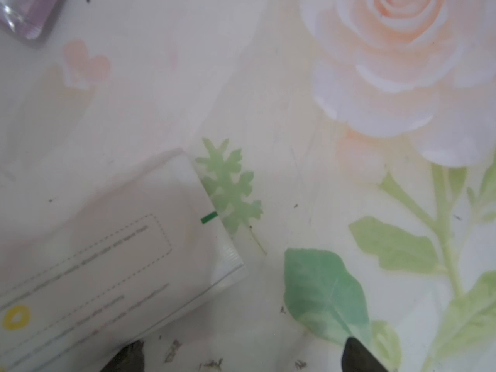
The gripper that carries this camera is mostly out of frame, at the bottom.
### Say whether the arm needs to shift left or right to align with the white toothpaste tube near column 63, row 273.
left

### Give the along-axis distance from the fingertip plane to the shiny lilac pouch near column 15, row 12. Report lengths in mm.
42

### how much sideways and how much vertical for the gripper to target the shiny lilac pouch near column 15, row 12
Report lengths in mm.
left by 78 / up by 104

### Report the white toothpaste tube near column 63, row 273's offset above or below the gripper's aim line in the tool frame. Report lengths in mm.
up by 28

